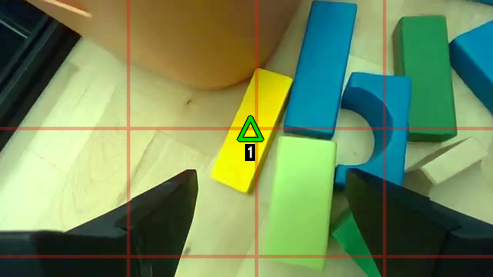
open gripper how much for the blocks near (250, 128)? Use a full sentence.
The width of the blocks near (250, 128) is 1.0 in.
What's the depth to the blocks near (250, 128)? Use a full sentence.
In camera coordinates, the blocks near (250, 128) has a depth of 5.9 in.
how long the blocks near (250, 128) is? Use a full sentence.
A ruler laid along the blocks near (250, 128) would read about 3.0 in.
